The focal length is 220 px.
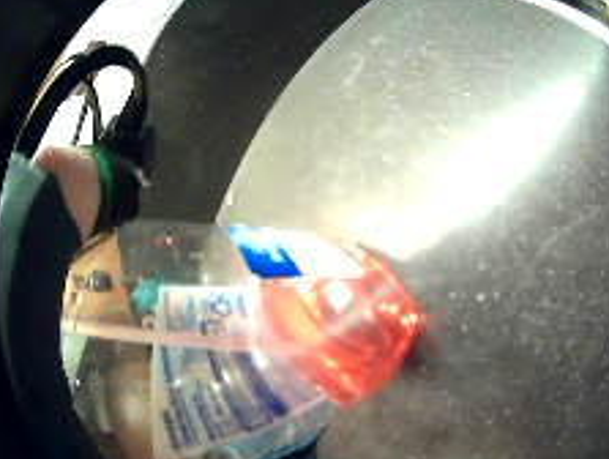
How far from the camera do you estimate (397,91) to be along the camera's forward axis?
13.9cm

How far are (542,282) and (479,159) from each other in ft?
0.24

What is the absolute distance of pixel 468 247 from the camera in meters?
0.09

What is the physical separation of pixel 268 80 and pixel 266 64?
2.4 centimetres

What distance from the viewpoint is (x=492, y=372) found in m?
0.07

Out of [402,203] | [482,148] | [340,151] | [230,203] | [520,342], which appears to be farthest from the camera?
[230,203]

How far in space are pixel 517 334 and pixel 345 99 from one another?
0.708 ft

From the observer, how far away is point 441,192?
10.7 cm

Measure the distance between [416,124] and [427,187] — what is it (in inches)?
1.83

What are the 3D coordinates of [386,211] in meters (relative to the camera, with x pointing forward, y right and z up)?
(0.134, 0.051, 0.012)

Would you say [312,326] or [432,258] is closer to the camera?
[312,326]

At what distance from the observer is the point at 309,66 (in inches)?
9.72

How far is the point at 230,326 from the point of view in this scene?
56 mm

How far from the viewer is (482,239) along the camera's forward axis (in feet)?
0.28

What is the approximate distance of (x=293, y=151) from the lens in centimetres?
23.1

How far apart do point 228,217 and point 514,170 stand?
14.57 inches

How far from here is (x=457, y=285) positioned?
9.3 centimetres

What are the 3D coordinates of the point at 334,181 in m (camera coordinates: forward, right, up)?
(0.176, 0.023, 0.038)

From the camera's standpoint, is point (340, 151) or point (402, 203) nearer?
point (402, 203)

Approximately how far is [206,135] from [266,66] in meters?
0.13

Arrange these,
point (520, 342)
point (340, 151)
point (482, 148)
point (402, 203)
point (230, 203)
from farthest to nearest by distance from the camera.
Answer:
point (230, 203), point (340, 151), point (402, 203), point (482, 148), point (520, 342)

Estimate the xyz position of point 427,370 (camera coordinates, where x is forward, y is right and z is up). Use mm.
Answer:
(96, 67, -80)

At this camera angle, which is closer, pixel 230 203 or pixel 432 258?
pixel 432 258
